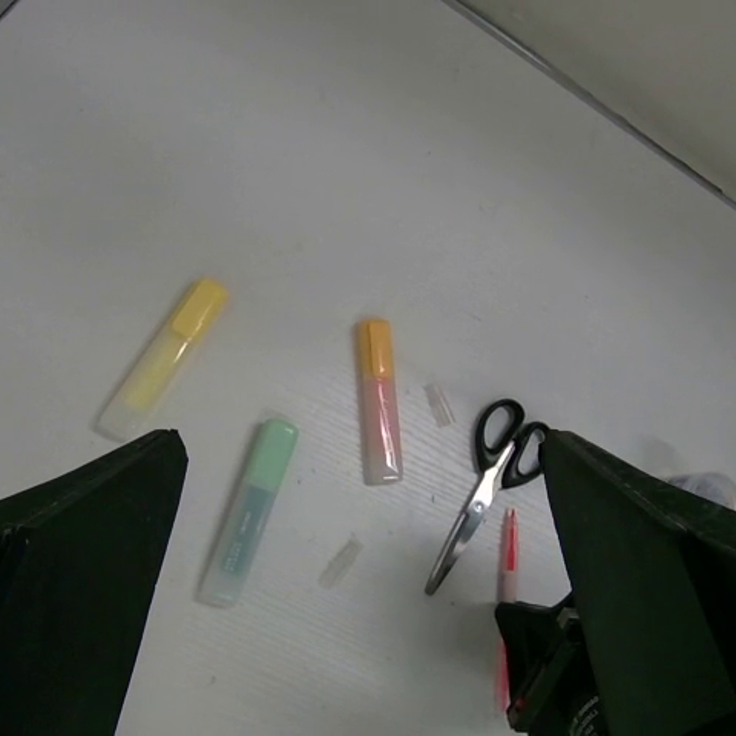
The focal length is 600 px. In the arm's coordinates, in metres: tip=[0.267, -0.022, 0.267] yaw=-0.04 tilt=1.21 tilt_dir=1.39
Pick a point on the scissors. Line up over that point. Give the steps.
Scissors: at (499, 459)
Going straight down, the gripper lands at: (241, 511)
Gap right in the image ≈ 0.187 m
Gap up in the image ≈ 0.043 m
Image right, in the arm's axes = (cos(yaw), sin(yaw)) = (cos(-0.04), sin(-0.04)) = (0.999, -0.040)
Image up, in the arm's axes = (-sin(yaw), cos(yaw)) = (0.040, 0.999)
Move = gap right × image right + gap up × image up = 0.187 × (0.999, -0.040) + 0.043 × (0.040, 0.999) = (0.189, 0.035) m
Target = tip + move = (0.267, -0.022) + (0.189, 0.035) = (0.456, 0.013) m
Length of the move = √(0.189² + 0.035²) = 0.192 m
Lined up already (within 0.02 m)? 0.192 ≥ 0.02, so no
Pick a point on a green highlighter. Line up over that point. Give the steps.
Green highlighter: at (236, 545)
Going straight down, the gripper lands at: (241, 511)
Gap right in the image ≈ -0.001 m
Gap up in the image ≈ -0.020 m
Image right, in the arm's axes = (cos(yaw), sin(yaw)) = (cos(-0.04), sin(-0.04)) = (0.999, -0.040)
Image up, in the arm's axes = (-sin(yaw), cos(yaw)) = (0.040, 0.999)
Move = gap right × image right + gap up × image up = -0.001 × (0.999, -0.040) + (-0.020) × (0.040, 0.999) = (-0.002, -0.020) m
Target = tip + move = (0.267, -0.022) + (-0.002, -0.020) = (0.265, -0.042) m
Length of the move = √((-0.002)² + (-0.020)²) = 0.02010 m
Lined up already (within 0.02 m)? 0.02010 ≥ 0.02, so no
